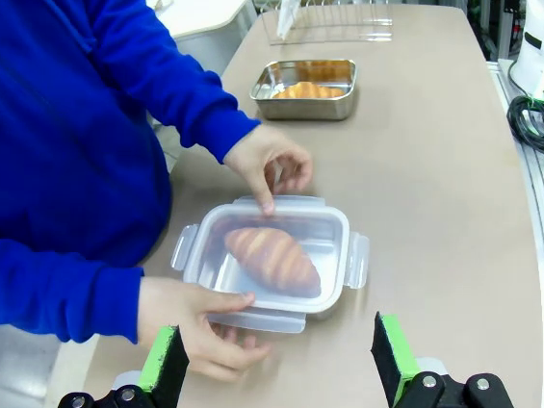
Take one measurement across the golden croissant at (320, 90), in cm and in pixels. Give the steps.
Physical size: about 10.7 cm
Edge pixels: (283, 90), (342, 90)
Apparent size = 342 - 283 = 59 px
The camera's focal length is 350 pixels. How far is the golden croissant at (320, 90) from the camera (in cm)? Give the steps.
Depth = focal length * physical size / apparent size = 350 * 10.7 / 59 = 63.5 cm
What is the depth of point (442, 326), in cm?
36.1
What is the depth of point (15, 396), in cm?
139.6
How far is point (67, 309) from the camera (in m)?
0.304
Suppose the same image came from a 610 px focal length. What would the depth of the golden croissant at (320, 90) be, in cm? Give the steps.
Depth = focal length * physical size / apparent size = 610 * 10.7 / 59 = 110.6 cm
